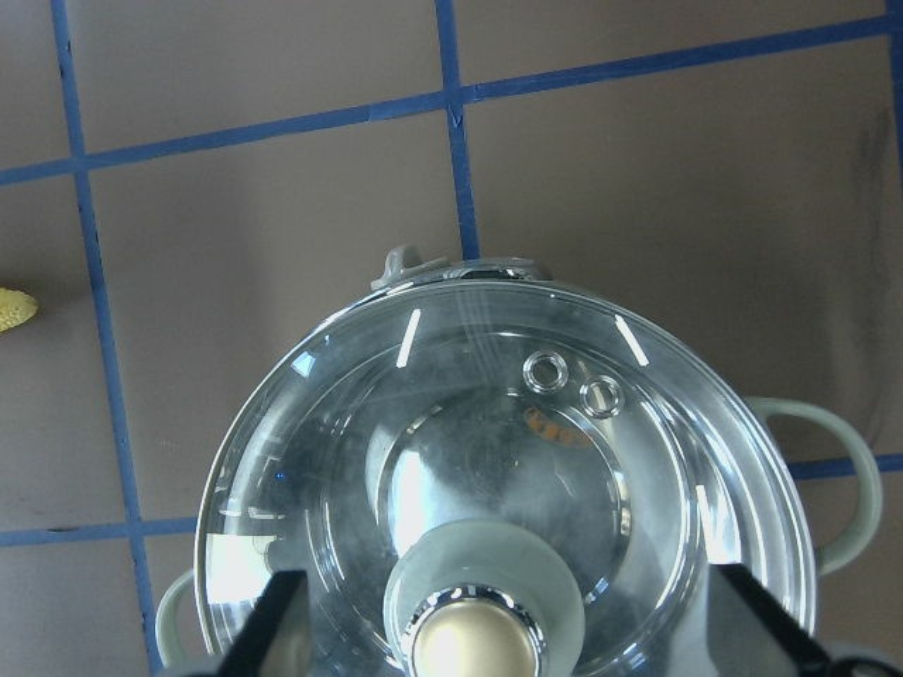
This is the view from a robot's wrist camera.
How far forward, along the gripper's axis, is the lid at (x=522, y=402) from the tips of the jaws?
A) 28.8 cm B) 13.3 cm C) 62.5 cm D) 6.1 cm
B)
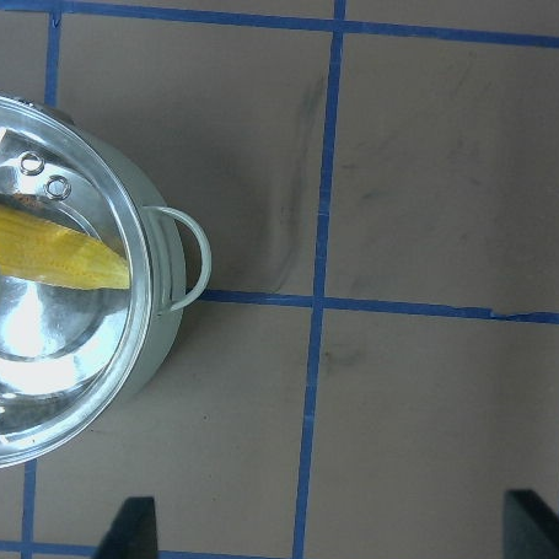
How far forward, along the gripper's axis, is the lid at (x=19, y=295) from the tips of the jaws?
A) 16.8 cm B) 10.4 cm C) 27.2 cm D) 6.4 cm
C)
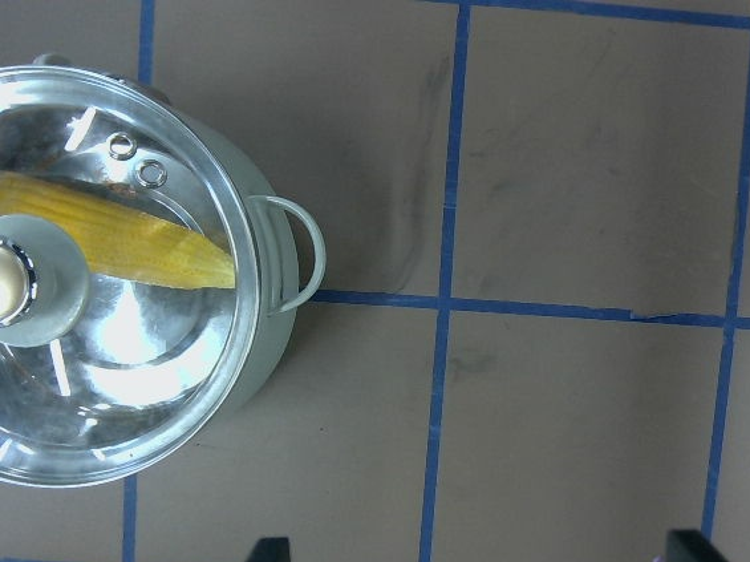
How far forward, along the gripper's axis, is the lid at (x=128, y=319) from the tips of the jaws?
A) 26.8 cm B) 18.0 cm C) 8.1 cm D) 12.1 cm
A)
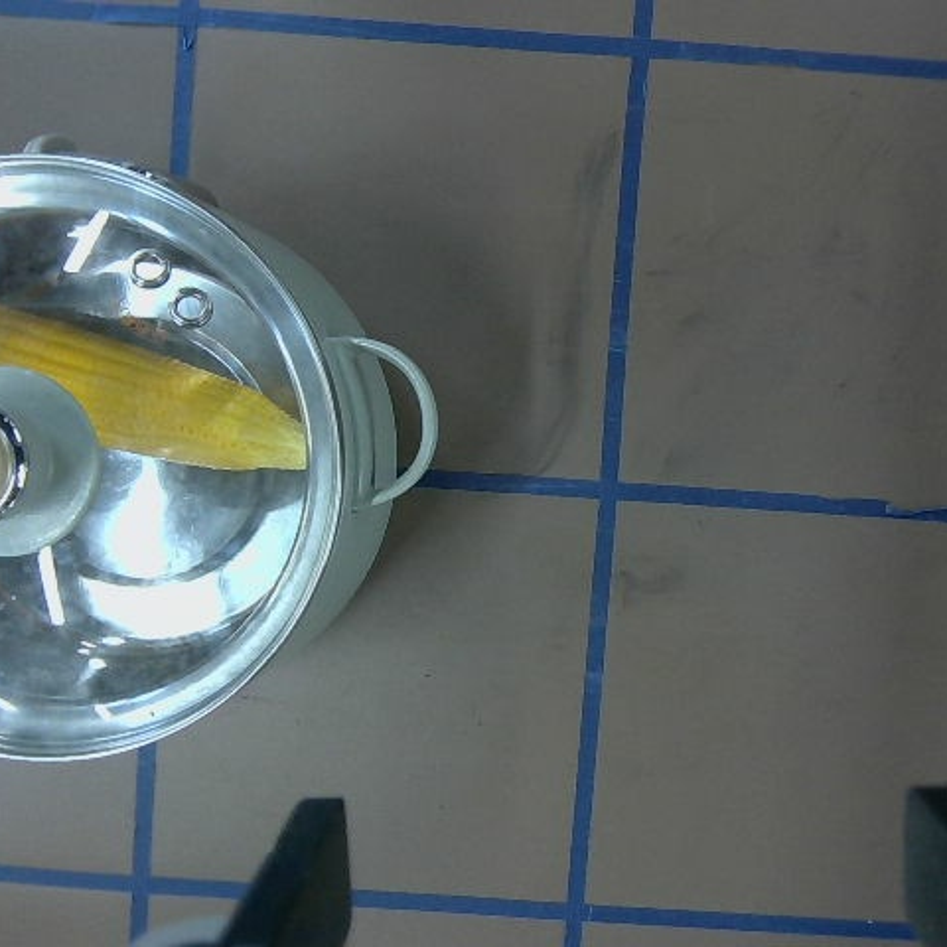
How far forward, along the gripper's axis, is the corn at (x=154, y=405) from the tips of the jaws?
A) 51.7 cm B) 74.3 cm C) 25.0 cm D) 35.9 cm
C)
